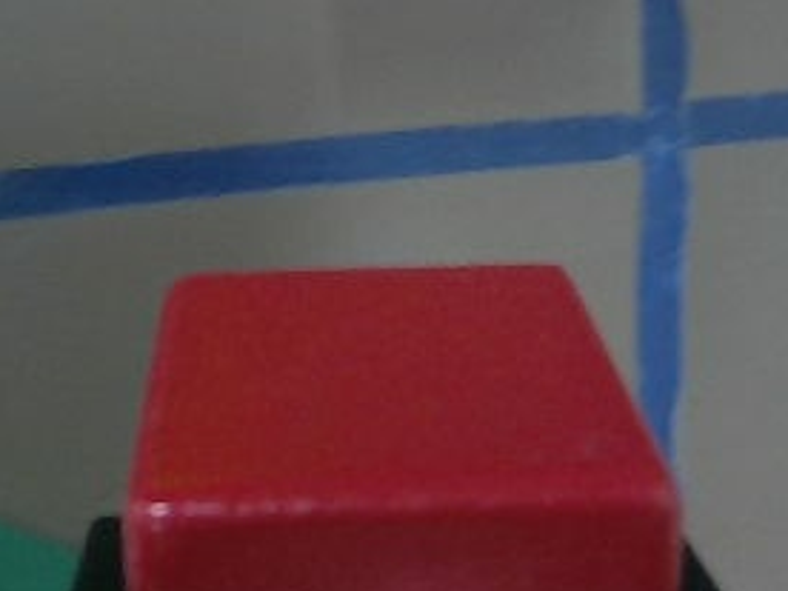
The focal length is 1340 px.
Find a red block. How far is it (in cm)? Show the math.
Pixel: (401, 512)
Edges: (127, 529), (678, 529)
Apparent size = 678 - 127 = 551 px
True size: about 5.0 cm
Depth = focal length * true size / apparent size = 1340 * 5.0 / 551 = 12.2 cm
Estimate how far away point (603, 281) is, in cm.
28.9
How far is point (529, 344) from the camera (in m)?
0.144
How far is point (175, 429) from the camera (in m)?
0.130
